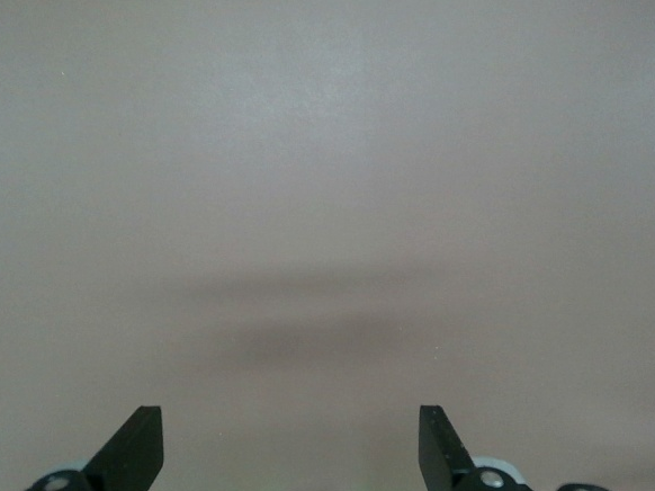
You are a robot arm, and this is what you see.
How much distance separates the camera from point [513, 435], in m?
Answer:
0.660 meters
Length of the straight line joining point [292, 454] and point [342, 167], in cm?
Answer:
43.1 centimeters
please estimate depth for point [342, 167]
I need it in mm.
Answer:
575 millimeters
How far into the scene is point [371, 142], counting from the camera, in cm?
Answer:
57.0 centimeters
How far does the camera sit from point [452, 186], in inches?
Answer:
23.1 inches
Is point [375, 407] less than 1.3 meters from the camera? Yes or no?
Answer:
yes
